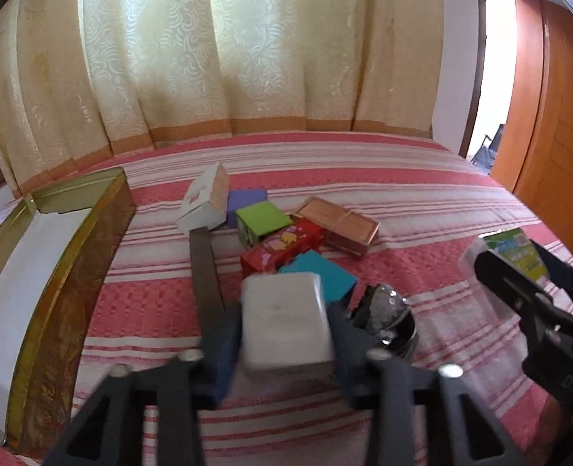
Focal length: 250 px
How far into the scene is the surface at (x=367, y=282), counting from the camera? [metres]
0.178 metres.
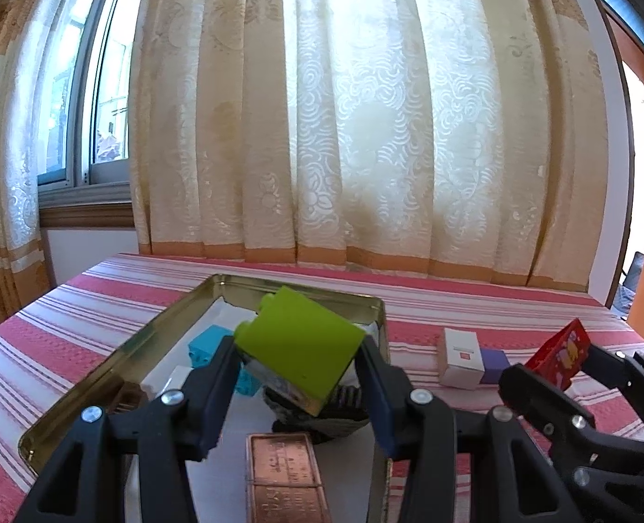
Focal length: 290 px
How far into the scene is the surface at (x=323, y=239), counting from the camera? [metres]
0.494 metres.
